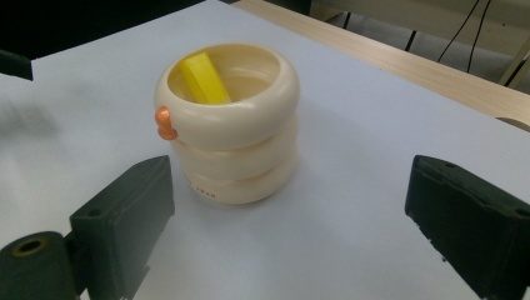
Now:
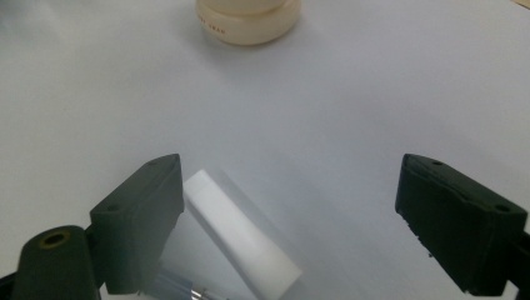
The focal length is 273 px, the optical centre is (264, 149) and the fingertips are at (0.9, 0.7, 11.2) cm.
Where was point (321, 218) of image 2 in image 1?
out of view
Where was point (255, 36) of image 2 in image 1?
[252, 196]
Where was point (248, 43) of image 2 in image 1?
[244, 202]
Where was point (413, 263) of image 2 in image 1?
out of view
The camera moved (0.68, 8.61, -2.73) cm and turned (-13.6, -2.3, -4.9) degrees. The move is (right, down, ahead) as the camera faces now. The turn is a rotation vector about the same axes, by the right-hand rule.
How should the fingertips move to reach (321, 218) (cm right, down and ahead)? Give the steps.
Same point in image 1: out of view, so can't triangulate
Depth ≈ 17.7 cm
Right of the camera = (x − centre x) × depth / focal length = (321 − 264) × 17.7 / 273 = 3.7 cm
Down from the camera = (y − centre y) × depth / focal length = (218 − 149) × 17.7 / 273 = 4.5 cm
Offset = (right, down, depth) − fingertips = (3.7, 4.5, 17.7) − (0.9, 0.7, 11.2) = (2.8, 3.8, 6.5) cm
Between the fingers? no
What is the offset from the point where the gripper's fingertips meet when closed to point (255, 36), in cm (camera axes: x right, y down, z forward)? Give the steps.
Same point in image 1: (252, 196)
Lens distortion: small
Corrected for the turn = (252, 196) rotated by (13.6, 2.3, 4.9) degrees = (262, 130)
Shift in y = 130 − 36 = 94 px
Pixels from centre = 130 − 149 = -19 px
Depth = (focal length × move down − pixels from centre × move ahead) / shift = (273 × 8.61 − (-19) × (-2.73)) / 94 = (2350.53 − 51.87) / 94 = 2298.66 / 94 = 24.5 cm
Right of the camera = (x − centre x) × depth / focal length = (255 − 264) × 24.5 / 273 = -0.8 cm
Down from the camera = (y − centre y) × depth / focal length = (36 − 149) × 24.5 / 273 = -10.1 cm
Offset = (right, down, depth) − fingertips = (-0.8, -10.1, 24.5) − (0.9, 0.7, 11.2) = (-1.7, -10.8, 13.3) cm
Between the fingers? no
